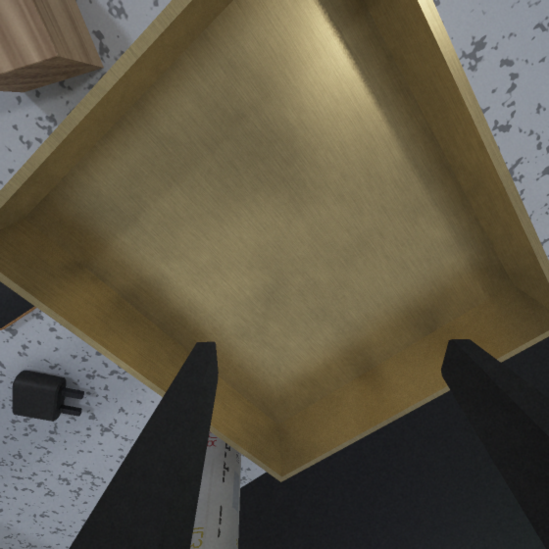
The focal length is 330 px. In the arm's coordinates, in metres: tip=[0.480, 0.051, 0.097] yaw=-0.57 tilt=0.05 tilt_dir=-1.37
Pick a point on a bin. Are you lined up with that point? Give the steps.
Bin: pixel (281, 218)
Going straight down, the gripper lands at: (291, 227)
Gap right in the image ≈ -0.007 m
Gap up in the image ≈ 0.007 m
Image right, in the arm's axes = (cos(yaw), sin(yaw)) = (cos(-0.57), sin(-0.57)) = (0.842, -0.540)
Image up, in the arm's axes = (-sin(yaw), cos(yaw)) = (0.540, 0.842)
Move = gap right × image right + gap up × image up = -0.007 × (0.842, -0.540) + 0.007 × (0.540, 0.842) = (-0.002, 0.010) m
Goal = tip + move = (0.480, 0.051) + (-0.002, 0.010) = (0.478, 0.061) m
Distance to move = √((-0.002)² + 0.010²) = 0.010 m
Lined up (within 0.02 m)? 0.010 < 0.02, so yes
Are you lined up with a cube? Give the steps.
Cube: pixel (43, 44)
Going straight down, the gripper lands at: (291, 227)
Gap right in the image ≈ -0.118 m
Gap up in the image ≈ 0.103 m
Image right, in the arm's axes = (cos(yaw), sin(yaw)) = (cos(-0.57), sin(-0.57)) = (0.842, -0.540)
Image up, in the arm's axes = (-sin(yaw), cos(yaw)) = (0.540, 0.842)
Move = gap right × image right + gap up × image up = -0.118 × (0.842, -0.540) + 0.103 × (0.540, 0.842) = (-0.044, 0.150) m
Goal = tip + move = (0.480, 0.051) + (-0.044, 0.150) = (0.436, 0.201) m
Distance to move = √((-0.044)² + 0.150²) = 0.156 m
Lined up (within 0.02 m)? 0.156 ≥ 0.02, so no
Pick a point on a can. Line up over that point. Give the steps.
Can: pixel (219, 498)
Going straight down, the gripper lands at: (291, 227)
Gap right in the image ≈ -0.061 m
Gap up in the image ≈ -0.210 m
Image right, in the arm's axes = (cos(yaw), sin(yaw)) = (cos(-0.57), sin(-0.57)) = (0.842, -0.540)
Image up, in the arm's axes = (-sin(yaw), cos(yaw)) = (0.540, 0.842)
Move = gap right × image right + gap up × image up = -0.061 × (0.842, -0.540) + (-0.210) × (0.540, 0.842) = (-0.165, -0.144) m
Goal = tip + move = (0.480, 0.051) + (-0.165, -0.144) = (0.315, -0.093) m
Distance to move = √((-0.165)² + (-0.144)²) = 0.219 m
Lined up before the move (within 0.02 m)? 0.219 ≥ 0.02, so no
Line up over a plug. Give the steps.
Plug: pixel (42, 396)
Going straight down, the gripper lands at: (291, 227)
Gap right in the image ≈ -0.209 m
Gap up in the image ≈ -0.141 m
Image right, in the arm's axes = (cos(yaw), sin(yaw)) = (cos(-0.57), sin(-0.57)) = (0.842, -0.540)
Image up, in the arm's axes = (-sin(yaw), cos(yaw)) = (0.540, 0.842)
Move = gap right × image right + gap up × image up = -0.209 × (0.842, -0.540) + (-0.141) × (0.540, 0.842) = (-0.252, -0.006) m
Goal = tip + move = (0.480, 0.051) + (-0.252, -0.006) = (0.228, 0.045) m
Distance to move = √((-0.252)² + (-0.006)²) = 0.252 m
Lined up before the move (within 0.02 m)? 0.252 ≥ 0.02, so no
